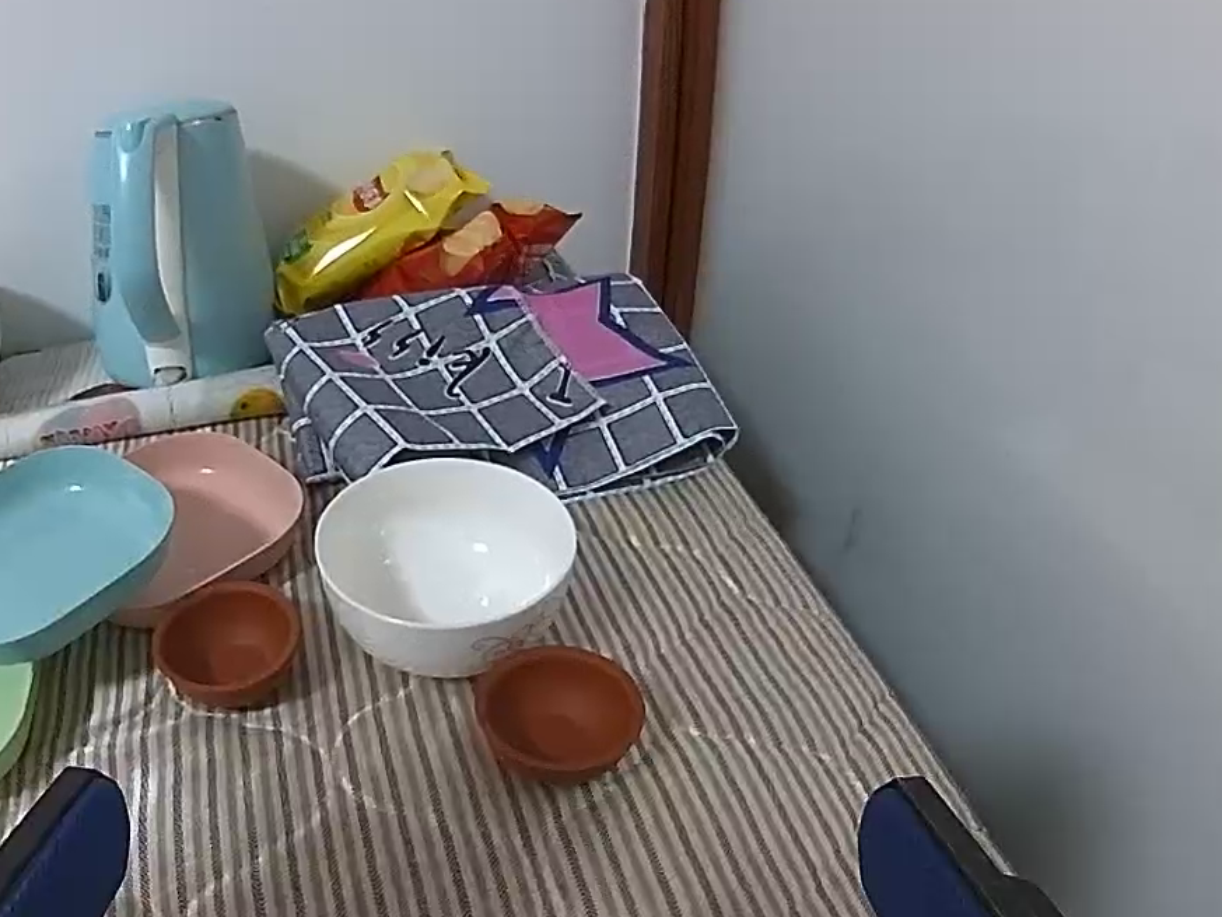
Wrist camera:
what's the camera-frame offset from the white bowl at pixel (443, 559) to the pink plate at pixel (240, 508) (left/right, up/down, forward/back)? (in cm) Left by 12.6 cm, then up by 2.8 cm, then forward by 6.1 cm
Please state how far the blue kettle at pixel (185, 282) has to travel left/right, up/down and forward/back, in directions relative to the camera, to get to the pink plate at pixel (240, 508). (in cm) Right by 6.0 cm, then down by 15.8 cm, then back by 4.9 cm
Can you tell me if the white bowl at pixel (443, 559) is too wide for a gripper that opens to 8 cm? Yes
